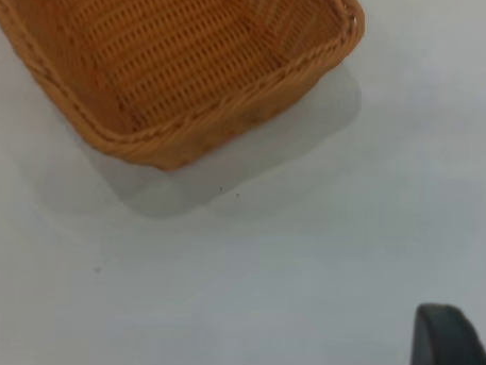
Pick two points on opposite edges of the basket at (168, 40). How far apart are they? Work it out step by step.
Actual span ≈ 20.5 cm
Edges: (15, 49), (352, 49)
Span in the image = 352 - 15 = 337 px
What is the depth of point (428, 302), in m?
0.42
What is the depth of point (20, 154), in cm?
47.9
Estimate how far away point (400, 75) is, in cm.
49.9
